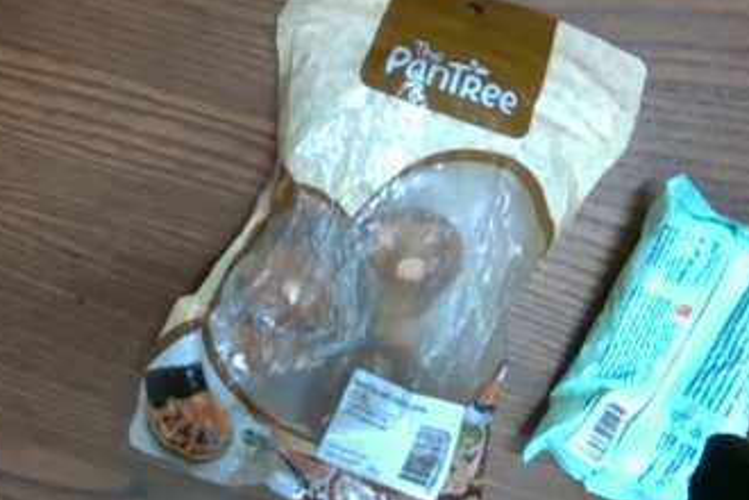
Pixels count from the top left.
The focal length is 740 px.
- Which way should the end effector shift to line up with the teal wrapper at pixel [725, 292], left or right?
1) left
2) right
- 2)
- Report the distance the teal wrapper at pixel [725, 292] lies ahead of the fingertips along the gripper's heading.
1) 118 millimetres
2) 244 millimetres
3) 350 millimetres
4) 169 millimetres
- 4)
- Is the pointing axis of your fingers within 30 millimetres of the beige snack pouch at pixel [457, 103]?
1) No
2) Yes
- 1)
- What's the remaining forward stroke to the beige snack pouch at pixel [457, 103]?
1) 436 millimetres
2) 203 millimetres
- 2)
